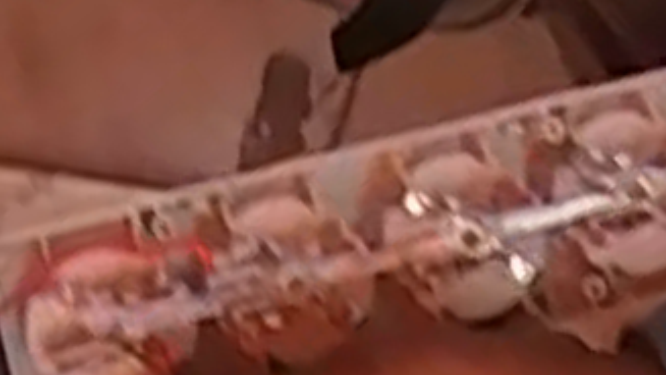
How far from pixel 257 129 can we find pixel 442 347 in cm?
42.8

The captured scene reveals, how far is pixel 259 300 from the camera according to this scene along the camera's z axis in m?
0.387

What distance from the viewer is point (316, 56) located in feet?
2.586

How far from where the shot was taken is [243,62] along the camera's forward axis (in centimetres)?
79.2

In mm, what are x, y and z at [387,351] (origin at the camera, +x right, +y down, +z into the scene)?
(12, 36, 354)

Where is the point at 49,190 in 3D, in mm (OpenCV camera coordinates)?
(-133, 1, 748)

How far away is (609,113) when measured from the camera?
408mm

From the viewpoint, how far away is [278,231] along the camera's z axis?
1.272 ft

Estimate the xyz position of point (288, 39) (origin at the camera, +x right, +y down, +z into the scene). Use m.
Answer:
(-0.022, -0.073, 0.795)

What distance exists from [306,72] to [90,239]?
1.362ft

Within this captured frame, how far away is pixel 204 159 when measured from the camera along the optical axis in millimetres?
764

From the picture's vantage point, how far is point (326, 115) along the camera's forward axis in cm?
77.8

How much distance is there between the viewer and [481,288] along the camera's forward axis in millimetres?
396

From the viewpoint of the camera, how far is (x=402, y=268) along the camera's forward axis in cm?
39.4
